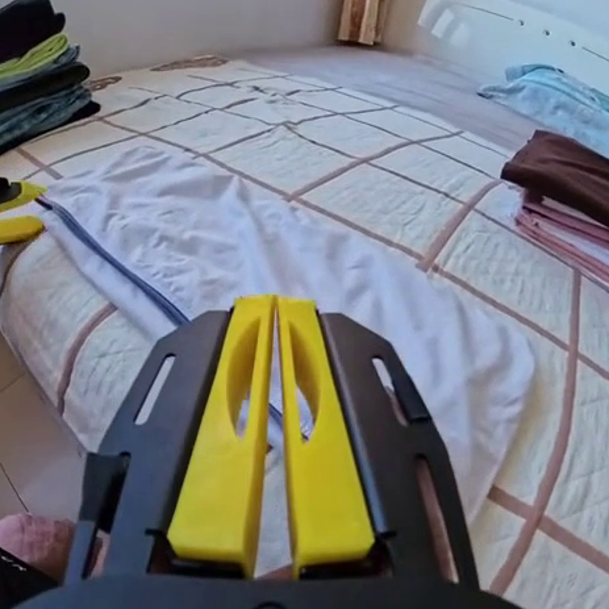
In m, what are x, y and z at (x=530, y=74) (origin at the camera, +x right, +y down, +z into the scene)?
(1.050, -1.088, 1.360)

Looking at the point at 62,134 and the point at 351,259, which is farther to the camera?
the point at 62,134

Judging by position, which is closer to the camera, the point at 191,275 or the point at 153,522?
the point at 153,522

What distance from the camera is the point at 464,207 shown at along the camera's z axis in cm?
49.5

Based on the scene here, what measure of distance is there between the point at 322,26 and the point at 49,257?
1887 millimetres

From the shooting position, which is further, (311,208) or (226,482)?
(311,208)

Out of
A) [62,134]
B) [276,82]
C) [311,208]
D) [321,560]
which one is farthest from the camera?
[276,82]

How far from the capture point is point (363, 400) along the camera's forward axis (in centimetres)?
8.3

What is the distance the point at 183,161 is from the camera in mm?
486

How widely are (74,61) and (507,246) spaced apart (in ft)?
2.861

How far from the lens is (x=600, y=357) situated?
0.317m

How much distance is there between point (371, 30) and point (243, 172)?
1768mm

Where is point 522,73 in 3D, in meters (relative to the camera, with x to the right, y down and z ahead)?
(1.047, -1.129, 1.417)

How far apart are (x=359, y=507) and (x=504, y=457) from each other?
21.5 cm

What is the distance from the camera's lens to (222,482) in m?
0.065

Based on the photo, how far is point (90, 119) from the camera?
66.1 centimetres

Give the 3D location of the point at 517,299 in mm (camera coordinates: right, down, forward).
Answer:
(229, -11, 361)

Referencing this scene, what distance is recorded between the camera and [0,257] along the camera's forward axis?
35.3cm

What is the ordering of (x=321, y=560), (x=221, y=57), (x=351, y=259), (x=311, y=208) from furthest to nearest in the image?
1. (x=221, y=57)
2. (x=311, y=208)
3. (x=351, y=259)
4. (x=321, y=560)

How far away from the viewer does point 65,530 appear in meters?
0.374

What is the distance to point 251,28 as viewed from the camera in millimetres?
1310

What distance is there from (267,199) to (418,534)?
1.323 feet

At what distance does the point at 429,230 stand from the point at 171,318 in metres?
0.312
